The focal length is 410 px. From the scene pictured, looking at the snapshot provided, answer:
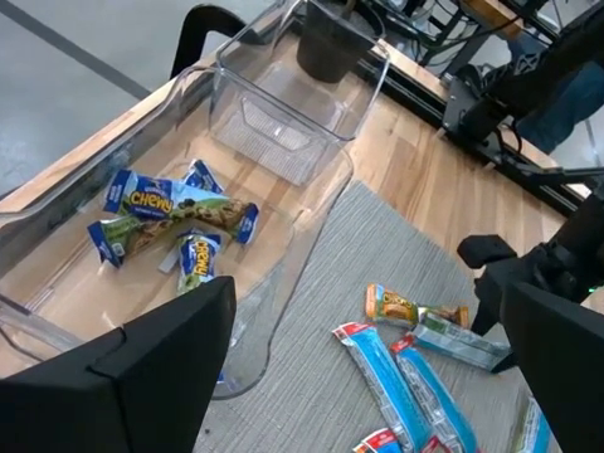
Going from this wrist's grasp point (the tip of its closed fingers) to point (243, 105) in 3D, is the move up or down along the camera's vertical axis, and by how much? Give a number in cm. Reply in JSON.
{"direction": "up", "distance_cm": 14.1}

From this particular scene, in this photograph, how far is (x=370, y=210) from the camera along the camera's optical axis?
1.688 feet

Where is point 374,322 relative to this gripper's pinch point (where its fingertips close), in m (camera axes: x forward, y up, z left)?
(0.312, -0.081, -0.056)

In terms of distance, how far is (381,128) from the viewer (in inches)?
25.06

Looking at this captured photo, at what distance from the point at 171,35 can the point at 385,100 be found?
64.45 inches

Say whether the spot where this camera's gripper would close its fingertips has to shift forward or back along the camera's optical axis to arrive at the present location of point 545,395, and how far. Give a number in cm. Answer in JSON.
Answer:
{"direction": "back", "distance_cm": 2.5}

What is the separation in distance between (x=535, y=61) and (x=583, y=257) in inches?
14.44

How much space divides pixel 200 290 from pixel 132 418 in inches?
1.40

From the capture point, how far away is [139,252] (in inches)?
14.31

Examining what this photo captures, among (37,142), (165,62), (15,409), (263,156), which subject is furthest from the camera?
(165,62)

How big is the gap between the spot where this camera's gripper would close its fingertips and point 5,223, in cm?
28.3

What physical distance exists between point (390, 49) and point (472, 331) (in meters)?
0.612

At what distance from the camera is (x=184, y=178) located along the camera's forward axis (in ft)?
1.300

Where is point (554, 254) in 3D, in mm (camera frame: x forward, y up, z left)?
(347, -26, -228)

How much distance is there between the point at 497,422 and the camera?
0.408 meters

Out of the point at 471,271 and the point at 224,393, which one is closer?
the point at 224,393

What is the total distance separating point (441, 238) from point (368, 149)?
0.167 meters

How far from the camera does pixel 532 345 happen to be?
0.087 meters

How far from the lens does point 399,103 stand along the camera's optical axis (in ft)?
2.322

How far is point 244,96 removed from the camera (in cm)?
40.4

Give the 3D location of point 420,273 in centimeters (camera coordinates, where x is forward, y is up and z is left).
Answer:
(48.7, -5.8, -14.6)

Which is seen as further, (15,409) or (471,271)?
(471,271)

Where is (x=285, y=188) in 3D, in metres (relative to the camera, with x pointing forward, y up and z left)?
(0.479, 0.045, 0.019)

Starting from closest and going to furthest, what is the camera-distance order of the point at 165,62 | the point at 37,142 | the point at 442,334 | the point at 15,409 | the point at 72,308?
the point at 15,409, the point at 72,308, the point at 442,334, the point at 37,142, the point at 165,62

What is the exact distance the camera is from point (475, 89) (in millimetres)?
775

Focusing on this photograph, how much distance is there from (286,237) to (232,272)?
0.249 ft

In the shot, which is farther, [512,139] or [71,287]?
[512,139]
